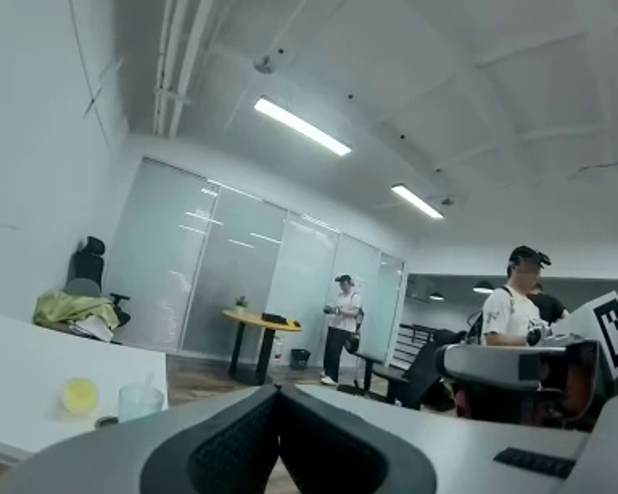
**Find any cup. Give the pixel, then the depth in meters.**
(140,401), 0.3m

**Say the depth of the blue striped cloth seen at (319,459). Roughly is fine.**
No blue striped cloth in this image

**I'd like the distance from the camera to the spot at pixel (171,206). Roughly is fine.**
About 2.6m

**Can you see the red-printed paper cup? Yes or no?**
No

